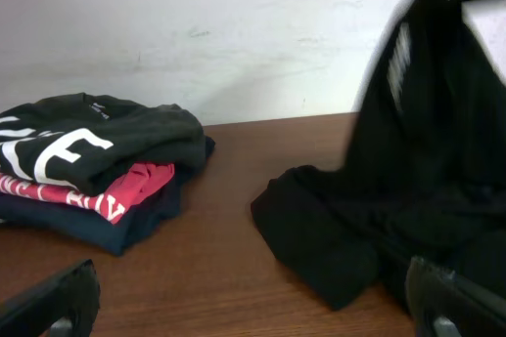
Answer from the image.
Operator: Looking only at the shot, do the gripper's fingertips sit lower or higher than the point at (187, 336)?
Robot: Higher.
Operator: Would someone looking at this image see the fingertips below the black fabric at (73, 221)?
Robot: Yes.
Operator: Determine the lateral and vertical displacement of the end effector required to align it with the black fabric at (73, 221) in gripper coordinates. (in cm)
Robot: 19.0 centimetres to the left; 13.0 centimetres down.
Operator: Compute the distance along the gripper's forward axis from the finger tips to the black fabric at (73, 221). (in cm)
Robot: 19.9 centimetres.
